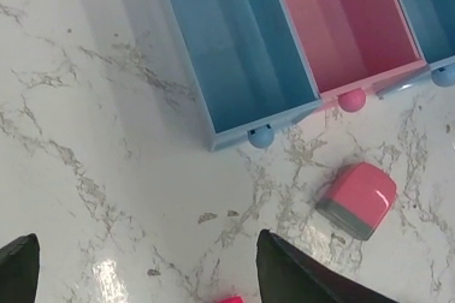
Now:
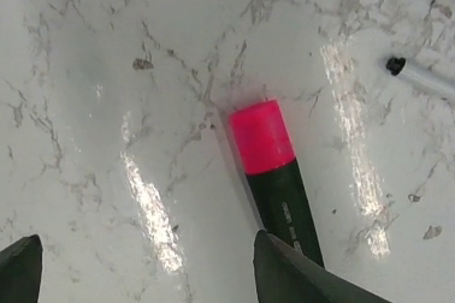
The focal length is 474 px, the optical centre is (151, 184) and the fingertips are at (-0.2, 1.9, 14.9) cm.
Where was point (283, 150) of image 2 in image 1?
out of view
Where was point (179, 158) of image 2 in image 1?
out of view
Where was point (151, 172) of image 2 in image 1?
out of view
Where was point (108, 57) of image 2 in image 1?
[131, 267]
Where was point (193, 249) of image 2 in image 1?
out of view
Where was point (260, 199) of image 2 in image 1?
out of view
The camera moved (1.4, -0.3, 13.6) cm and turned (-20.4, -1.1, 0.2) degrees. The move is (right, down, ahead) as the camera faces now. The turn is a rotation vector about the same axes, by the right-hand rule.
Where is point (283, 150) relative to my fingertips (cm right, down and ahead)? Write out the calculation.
Match in image 1: out of view, so can't triangulate
Depth by eye ≈ 24.1 cm
Right of the camera = (x - centre x) × depth / focal length = (283 - 151) × 24.1 / 474 = 6.7 cm
Down from the camera = (y - centre y) × depth / focal length = (150 - 184) × 24.1 / 474 = -1.7 cm
Offset = (right, down, depth) - fingertips = (6.7, -1.7, 24.1) - (-0.2, 1.9, 14.9) = (6.9, -3.6, 9.2) cm
Between the fingers? no
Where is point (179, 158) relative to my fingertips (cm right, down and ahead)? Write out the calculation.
Match in image 1: out of view, so can't triangulate
Depth by eye ≈ 26.0 cm
Right of the camera = (x - centre x) × depth / focal length = (179 - 151) × 26.0 / 474 = 1.5 cm
Down from the camera = (y - centre y) × depth / focal length = (158 - 184) × 26.0 / 474 = -1.4 cm
Offset = (right, down, depth) - fingertips = (1.5, -1.4, 26.0) - (-0.2, 1.9, 14.9) = (1.7, -3.3, 11.1) cm
Between the fingers? no
